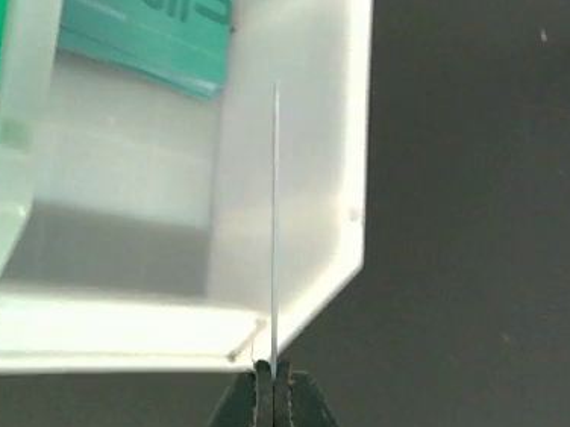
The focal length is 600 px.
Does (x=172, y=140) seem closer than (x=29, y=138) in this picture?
No

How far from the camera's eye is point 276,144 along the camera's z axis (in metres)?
0.23

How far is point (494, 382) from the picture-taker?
39.1cm

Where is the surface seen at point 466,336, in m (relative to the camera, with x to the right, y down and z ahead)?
(0.112, 0.076, 0.374)

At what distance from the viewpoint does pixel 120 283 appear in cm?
22.5

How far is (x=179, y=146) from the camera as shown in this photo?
0.803 feet

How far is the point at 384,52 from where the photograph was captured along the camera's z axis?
347 millimetres

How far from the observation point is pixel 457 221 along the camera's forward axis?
379 mm

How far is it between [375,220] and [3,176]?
22.8cm

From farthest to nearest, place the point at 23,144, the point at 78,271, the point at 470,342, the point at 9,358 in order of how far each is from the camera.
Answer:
the point at 470,342 > the point at 78,271 > the point at 9,358 > the point at 23,144

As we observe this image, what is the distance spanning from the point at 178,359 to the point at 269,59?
0.12 metres

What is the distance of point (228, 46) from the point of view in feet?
0.86

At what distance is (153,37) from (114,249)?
85 mm

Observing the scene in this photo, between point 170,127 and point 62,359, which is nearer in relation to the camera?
point 62,359

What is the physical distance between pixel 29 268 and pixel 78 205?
0.092 feet

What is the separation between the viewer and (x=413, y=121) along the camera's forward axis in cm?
35.8

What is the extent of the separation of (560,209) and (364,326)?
0.25 meters

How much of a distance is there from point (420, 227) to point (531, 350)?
0.15 metres

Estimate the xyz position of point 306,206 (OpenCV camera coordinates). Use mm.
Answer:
(8, -3, 214)

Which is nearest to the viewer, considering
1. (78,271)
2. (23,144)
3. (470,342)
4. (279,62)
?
(23,144)

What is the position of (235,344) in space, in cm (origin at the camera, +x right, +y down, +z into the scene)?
(-1.8, 4.8, 21.8)

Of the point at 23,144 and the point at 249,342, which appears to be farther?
the point at 249,342

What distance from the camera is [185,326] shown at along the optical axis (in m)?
0.20
